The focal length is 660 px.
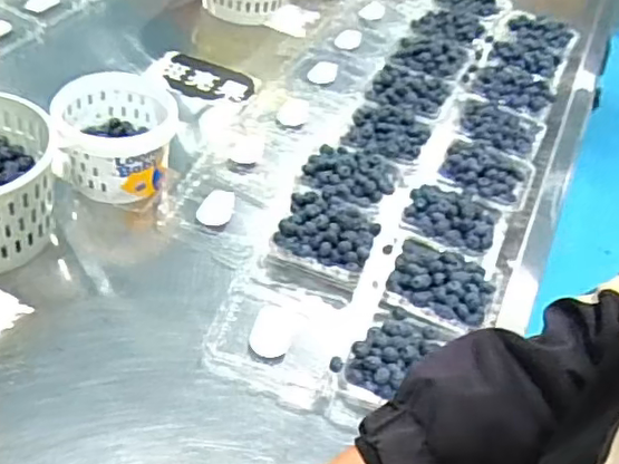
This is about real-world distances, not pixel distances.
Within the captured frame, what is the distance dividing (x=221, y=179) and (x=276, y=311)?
231 millimetres

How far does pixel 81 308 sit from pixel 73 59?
690 millimetres

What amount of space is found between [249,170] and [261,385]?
1.042 feet

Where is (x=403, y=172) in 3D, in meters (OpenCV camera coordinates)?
(0.120, -0.076, 0.872)

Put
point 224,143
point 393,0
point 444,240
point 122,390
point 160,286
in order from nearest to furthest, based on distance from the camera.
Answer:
1. point 122,390
2. point 160,286
3. point 444,240
4. point 224,143
5. point 393,0

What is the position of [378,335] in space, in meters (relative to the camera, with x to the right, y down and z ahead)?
(0.068, 0.103, 0.657)

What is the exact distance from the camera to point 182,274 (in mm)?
707

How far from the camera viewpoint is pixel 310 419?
1.989 feet

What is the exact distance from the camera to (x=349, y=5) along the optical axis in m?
1.292

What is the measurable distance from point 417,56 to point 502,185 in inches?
11.75

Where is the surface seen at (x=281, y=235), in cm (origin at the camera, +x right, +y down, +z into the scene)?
(-3.2, 0.5, 73.2)

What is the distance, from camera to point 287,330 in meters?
0.666

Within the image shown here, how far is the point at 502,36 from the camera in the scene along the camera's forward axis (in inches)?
48.20

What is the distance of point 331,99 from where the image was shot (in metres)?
1.010

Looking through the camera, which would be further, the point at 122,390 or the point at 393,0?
the point at 393,0

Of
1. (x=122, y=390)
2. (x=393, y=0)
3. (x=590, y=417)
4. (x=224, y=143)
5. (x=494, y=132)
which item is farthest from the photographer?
(x=393, y=0)

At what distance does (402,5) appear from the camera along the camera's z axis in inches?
51.49

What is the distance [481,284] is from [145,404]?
38.0 cm

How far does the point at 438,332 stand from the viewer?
2.219 ft

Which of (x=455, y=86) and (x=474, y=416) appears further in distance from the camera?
(x=455, y=86)

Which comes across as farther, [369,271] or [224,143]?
[224,143]

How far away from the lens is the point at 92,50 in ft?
3.848

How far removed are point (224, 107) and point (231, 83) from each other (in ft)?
0.256
